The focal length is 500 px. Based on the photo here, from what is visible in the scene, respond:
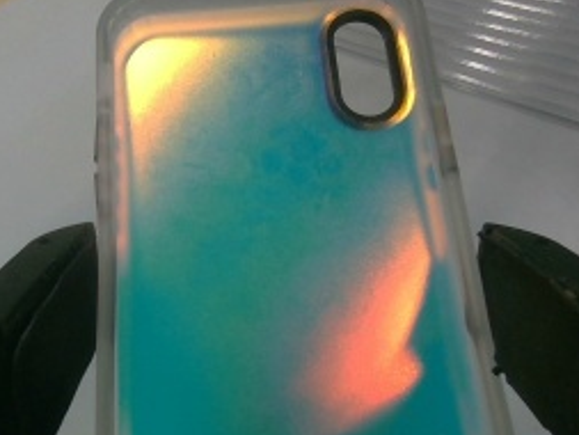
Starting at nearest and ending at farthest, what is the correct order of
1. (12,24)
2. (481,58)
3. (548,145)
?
(548,145)
(481,58)
(12,24)

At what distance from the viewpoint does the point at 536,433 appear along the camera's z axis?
0.469ft

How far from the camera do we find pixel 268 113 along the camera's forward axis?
0.095 m

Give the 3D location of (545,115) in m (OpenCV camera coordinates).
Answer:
(0.105, -0.042, 0.218)

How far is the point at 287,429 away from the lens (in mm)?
78

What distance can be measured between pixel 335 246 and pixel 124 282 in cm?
3.7

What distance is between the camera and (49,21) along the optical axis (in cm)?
30.4

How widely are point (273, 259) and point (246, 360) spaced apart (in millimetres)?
18

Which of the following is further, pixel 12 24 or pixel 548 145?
pixel 12 24

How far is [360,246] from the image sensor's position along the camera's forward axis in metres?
0.089

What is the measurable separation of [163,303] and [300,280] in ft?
0.078

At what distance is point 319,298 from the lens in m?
0.085

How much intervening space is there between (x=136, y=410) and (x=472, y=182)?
16.3 cm

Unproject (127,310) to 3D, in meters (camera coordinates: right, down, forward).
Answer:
(-0.027, 0.016, 0.081)

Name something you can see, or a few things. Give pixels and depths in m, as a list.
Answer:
- case (280,291): 0.085 m

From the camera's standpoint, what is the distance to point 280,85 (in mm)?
97

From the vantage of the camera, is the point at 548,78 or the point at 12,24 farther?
the point at 12,24

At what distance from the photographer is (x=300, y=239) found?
3.47 inches
